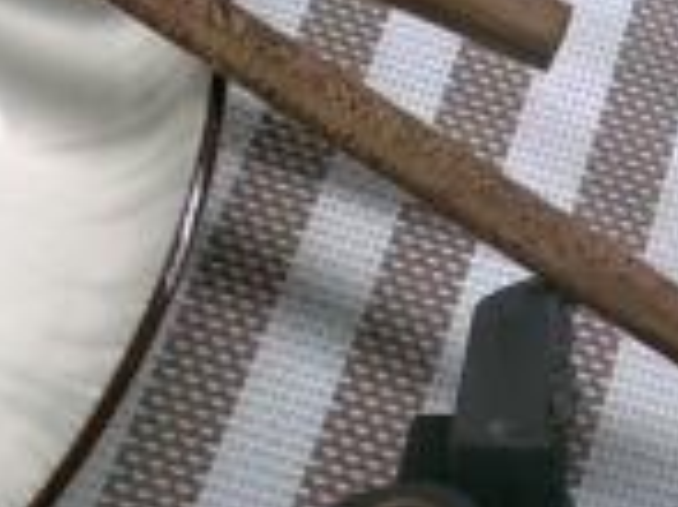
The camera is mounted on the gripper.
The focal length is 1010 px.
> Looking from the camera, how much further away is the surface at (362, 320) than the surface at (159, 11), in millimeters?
42 mm
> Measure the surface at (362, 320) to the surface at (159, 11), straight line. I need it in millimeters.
55 mm
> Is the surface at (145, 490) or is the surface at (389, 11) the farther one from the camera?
The surface at (389, 11)
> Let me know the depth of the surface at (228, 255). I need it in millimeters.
140 mm
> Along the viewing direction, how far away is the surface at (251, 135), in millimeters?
145 mm
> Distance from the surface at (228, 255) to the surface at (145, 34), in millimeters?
30 mm
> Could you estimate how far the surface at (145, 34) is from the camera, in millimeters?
130 mm
